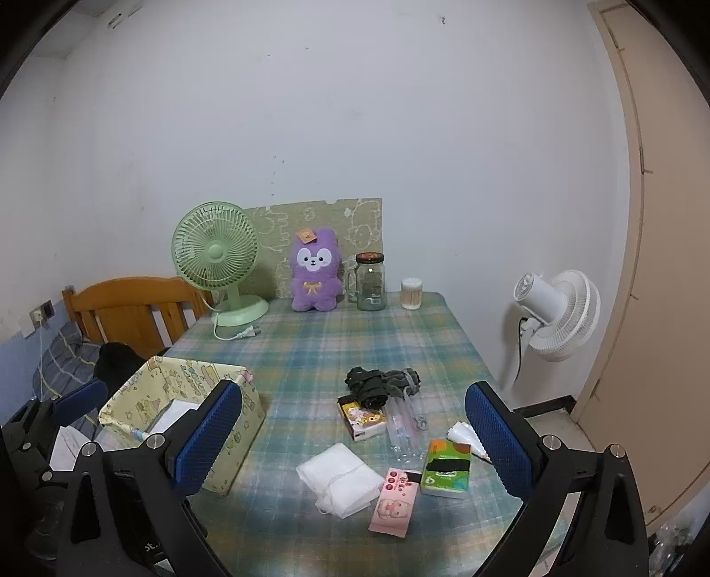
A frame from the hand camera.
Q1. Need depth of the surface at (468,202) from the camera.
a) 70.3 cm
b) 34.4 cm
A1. a

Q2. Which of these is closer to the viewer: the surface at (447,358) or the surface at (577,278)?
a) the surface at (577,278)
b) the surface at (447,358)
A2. b

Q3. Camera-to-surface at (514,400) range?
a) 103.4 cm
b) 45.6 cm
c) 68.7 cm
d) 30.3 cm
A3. a

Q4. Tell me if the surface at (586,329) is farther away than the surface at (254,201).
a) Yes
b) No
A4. b

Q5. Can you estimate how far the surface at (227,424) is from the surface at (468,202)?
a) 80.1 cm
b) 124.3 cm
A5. a

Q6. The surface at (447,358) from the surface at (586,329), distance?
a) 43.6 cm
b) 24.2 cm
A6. a

